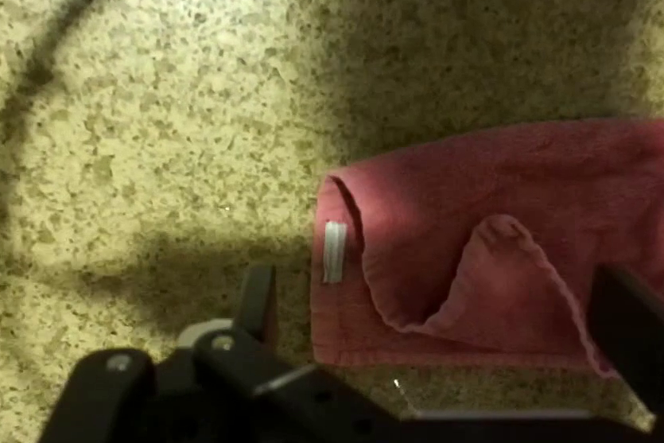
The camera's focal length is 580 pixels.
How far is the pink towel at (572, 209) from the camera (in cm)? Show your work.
Actual size ≈ 12.2 cm
Edges: (571, 366), (573, 121)
Size in pixels = √((573 − 571)² + (366 − 121)²) = 245 px
Depth = focal length × actual size / size in pixels = 580 × 12.2 / 245 = 28.9 cm
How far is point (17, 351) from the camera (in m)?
0.25
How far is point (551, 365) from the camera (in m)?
0.30
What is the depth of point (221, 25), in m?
0.24
